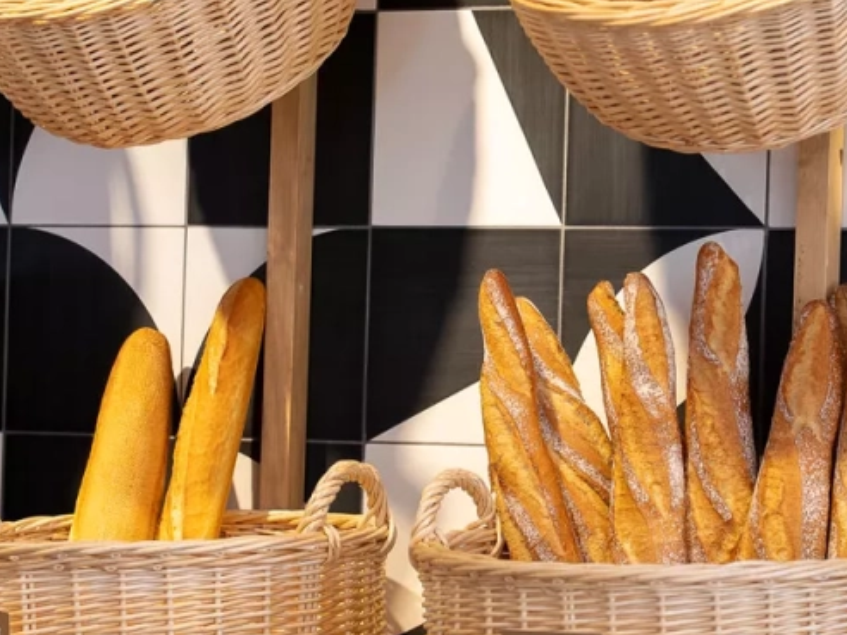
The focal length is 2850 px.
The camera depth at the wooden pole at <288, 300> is ten feet.
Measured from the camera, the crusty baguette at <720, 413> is eight feet away.
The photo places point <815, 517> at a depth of eight feet.
